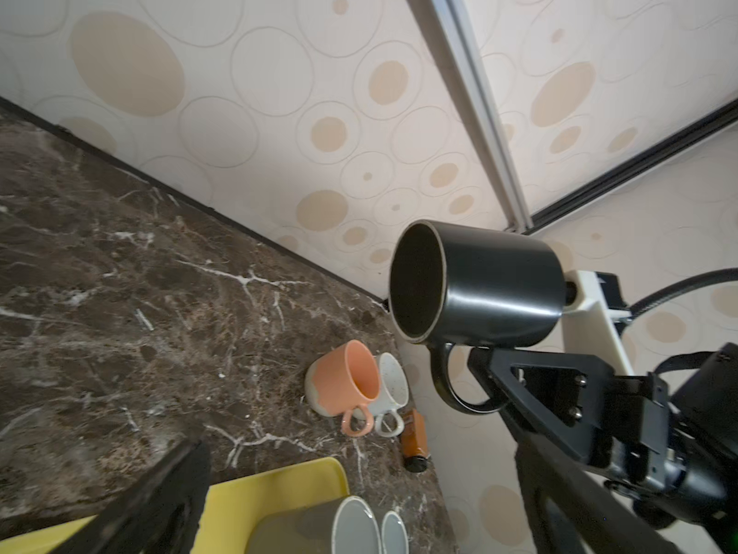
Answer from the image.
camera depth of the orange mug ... 0.439 m
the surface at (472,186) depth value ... 0.665 m
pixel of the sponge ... no sponge in view
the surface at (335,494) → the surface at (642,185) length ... 0.874 m
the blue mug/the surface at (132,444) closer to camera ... not in view
